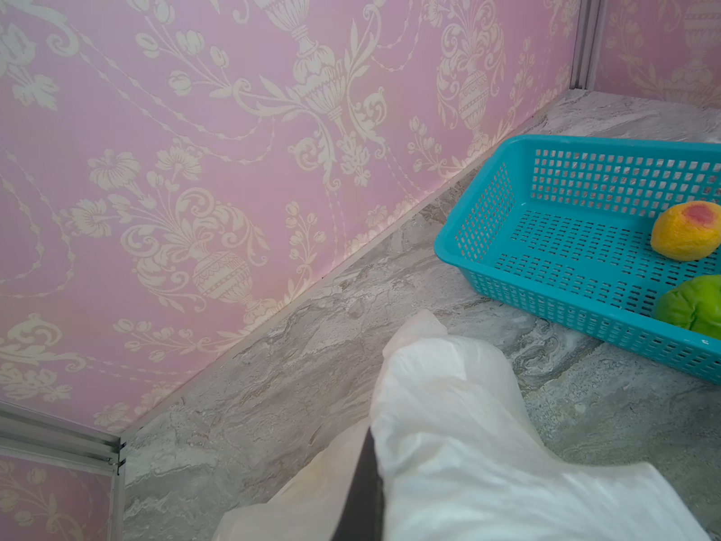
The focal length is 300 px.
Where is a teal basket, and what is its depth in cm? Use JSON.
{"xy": [544, 235], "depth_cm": 49.8}
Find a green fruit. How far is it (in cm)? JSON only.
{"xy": [712, 307], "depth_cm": 29.6}
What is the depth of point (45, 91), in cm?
30.7
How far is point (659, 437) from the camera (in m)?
0.30
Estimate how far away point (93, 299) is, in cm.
41.6
